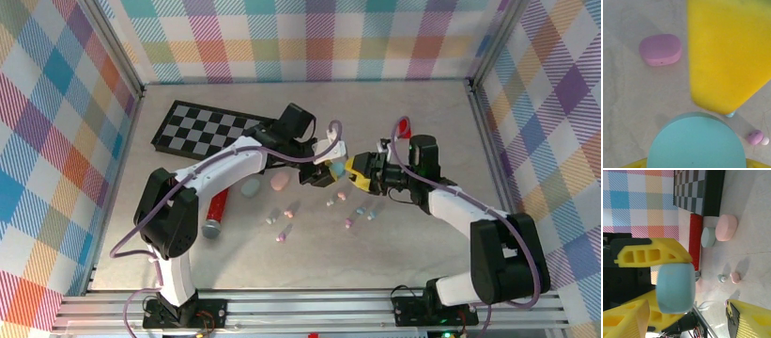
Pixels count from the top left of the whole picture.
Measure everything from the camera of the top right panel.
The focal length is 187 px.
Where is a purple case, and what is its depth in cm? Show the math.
Location: (661, 49)
Edge pixels: (639, 53), (681, 47)
Size in pixels = sqrt((681 - 639)**2 + (53 - 47)**2) = 42 px
Real size ~ 5.7 cm
Distance = focal length * real size / size in pixels = 187 * 5.7 / 42 = 25.4 cm
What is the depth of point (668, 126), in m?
0.07
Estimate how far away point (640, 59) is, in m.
0.28
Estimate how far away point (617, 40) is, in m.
0.29
